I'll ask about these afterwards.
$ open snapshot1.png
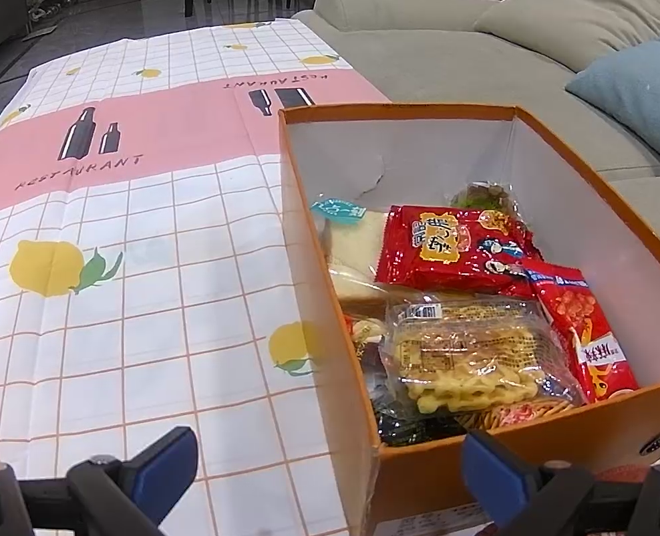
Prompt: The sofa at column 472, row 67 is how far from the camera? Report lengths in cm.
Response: 83.8 centimeters.

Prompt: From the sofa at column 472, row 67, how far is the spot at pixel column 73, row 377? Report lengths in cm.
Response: 81.3 centimeters.

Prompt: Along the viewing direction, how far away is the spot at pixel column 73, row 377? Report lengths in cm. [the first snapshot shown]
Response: 32.1 centimeters.

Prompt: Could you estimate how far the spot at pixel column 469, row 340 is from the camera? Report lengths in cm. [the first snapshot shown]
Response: 28.4 centimeters.

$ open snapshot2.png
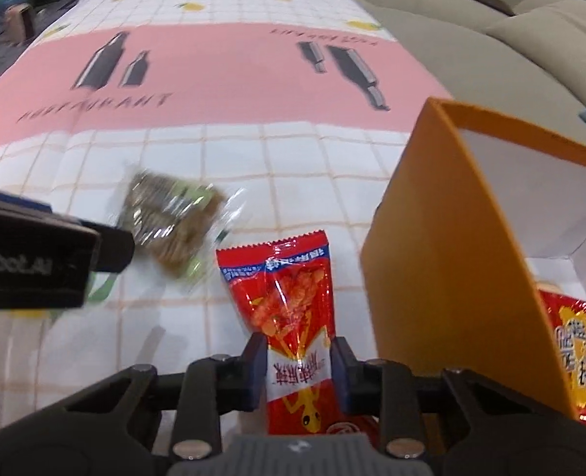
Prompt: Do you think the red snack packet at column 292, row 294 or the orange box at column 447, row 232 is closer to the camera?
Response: The orange box.

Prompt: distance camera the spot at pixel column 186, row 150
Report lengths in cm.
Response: 27.4 centimeters.

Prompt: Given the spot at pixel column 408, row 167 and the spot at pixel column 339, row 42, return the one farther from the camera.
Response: The spot at pixel column 339, row 42.

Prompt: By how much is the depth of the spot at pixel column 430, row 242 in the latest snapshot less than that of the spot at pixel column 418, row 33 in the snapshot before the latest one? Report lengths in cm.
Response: 89.2 centimeters.

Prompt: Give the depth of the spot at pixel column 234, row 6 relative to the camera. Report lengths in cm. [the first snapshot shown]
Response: 329.6 centimeters.

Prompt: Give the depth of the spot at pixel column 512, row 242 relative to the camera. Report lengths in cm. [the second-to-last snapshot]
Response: 35.9 centimeters.

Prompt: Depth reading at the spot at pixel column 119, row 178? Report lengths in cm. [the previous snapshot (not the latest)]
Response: 53.1 centimeters.

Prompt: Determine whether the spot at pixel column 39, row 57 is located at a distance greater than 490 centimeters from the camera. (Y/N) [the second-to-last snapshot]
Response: N.

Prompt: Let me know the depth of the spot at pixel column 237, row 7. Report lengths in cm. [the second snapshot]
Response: 54.6 centimeters.

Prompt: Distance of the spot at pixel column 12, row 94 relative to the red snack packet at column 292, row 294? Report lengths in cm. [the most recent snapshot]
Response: 42.8 centimeters.

